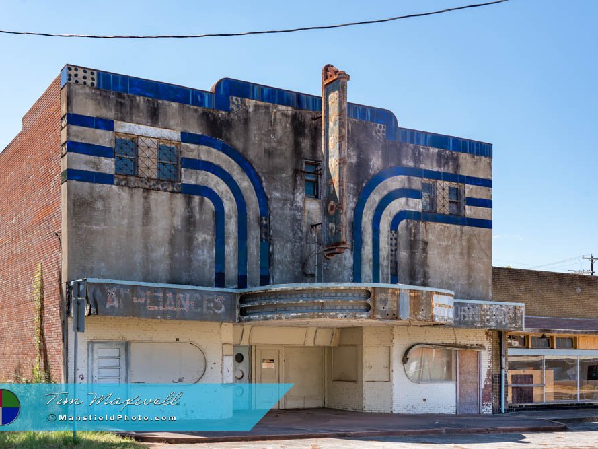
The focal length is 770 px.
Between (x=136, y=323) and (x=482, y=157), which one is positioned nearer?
(x=136, y=323)

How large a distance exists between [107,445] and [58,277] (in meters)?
6.67

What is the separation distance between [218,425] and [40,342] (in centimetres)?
540

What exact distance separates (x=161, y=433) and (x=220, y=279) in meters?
5.22

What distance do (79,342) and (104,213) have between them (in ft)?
10.7

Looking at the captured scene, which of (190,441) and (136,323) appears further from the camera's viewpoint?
(136,323)

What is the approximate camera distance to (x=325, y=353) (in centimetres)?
2524

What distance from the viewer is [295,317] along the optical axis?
19.7 m

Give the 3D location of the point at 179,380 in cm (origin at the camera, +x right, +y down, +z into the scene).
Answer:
(-315, 409, 2033)

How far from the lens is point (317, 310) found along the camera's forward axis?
64.1 ft

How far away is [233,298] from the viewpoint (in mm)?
20620

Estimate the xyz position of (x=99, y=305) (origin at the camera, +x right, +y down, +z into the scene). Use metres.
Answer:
(-4.71, 1.91, 18.30)

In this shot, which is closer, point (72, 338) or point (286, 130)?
point (72, 338)

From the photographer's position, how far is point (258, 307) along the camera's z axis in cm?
2034

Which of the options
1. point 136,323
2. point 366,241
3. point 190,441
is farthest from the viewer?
point 366,241

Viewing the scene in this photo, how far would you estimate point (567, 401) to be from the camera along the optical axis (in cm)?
2714

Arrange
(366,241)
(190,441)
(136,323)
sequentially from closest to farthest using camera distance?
(190,441), (136,323), (366,241)

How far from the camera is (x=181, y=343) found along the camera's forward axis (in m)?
20.6

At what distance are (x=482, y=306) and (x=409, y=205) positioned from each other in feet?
12.9

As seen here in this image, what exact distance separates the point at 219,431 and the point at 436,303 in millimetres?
6595

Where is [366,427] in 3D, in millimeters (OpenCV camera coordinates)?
(1691, 5090, 19458)

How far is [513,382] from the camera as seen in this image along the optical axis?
85.8 feet

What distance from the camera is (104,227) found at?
64.1 ft
